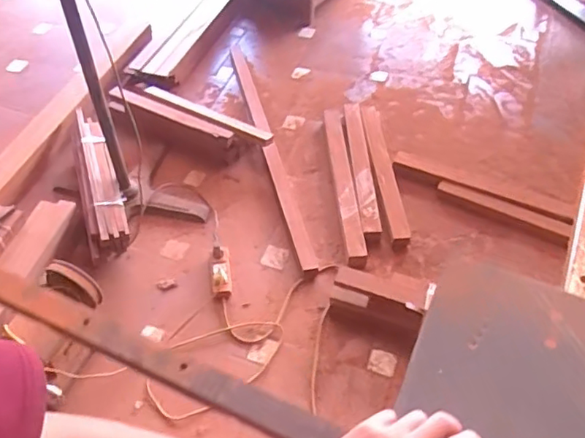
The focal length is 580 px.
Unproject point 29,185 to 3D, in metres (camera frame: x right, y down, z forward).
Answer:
(-0.919, -0.118, 1.955)

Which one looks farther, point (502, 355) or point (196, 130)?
point (196, 130)

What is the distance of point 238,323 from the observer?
160.9 centimetres

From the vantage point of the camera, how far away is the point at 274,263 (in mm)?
1741

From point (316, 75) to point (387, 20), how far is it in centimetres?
57.7

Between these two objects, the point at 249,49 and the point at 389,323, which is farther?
the point at 249,49

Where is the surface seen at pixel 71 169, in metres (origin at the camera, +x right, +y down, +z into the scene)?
(-0.777, -0.173, 1.980)

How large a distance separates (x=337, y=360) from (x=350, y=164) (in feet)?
2.365

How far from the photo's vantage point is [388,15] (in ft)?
9.101

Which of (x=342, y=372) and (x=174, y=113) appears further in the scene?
(x=174, y=113)

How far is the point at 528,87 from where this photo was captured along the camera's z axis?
2.381 metres

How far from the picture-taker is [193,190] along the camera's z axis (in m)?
1.937

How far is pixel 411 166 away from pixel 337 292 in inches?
24.46

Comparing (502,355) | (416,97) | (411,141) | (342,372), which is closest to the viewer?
(502,355)

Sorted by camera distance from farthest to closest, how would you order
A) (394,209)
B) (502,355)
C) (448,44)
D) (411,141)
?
(448,44), (411,141), (394,209), (502,355)

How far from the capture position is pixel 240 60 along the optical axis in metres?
2.491

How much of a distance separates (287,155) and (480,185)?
0.646m

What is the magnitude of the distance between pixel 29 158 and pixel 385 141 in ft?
4.059

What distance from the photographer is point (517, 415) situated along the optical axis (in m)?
0.602

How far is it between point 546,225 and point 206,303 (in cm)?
104.3

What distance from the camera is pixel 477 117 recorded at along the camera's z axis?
7.318 feet

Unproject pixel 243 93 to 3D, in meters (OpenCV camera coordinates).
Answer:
(-0.197, -0.504, 2.299)

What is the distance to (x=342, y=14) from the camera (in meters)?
2.790
